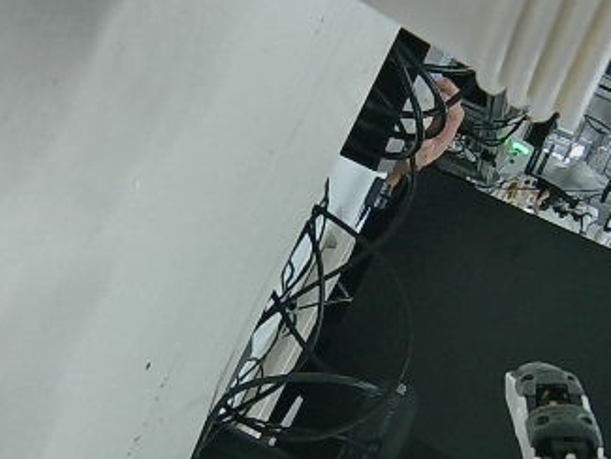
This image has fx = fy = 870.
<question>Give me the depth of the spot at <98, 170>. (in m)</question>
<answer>around 0.273 meters</answer>
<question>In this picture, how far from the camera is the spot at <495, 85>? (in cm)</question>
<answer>around 17.0 centimeters</answer>
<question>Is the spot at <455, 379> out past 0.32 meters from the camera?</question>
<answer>yes</answer>
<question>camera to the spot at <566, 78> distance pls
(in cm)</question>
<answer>around 15.7 centimeters</answer>
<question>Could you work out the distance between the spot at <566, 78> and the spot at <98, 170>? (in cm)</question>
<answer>around 15.9 centimeters</answer>
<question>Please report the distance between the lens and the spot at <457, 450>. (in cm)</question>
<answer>around 67.4 centimeters</answer>
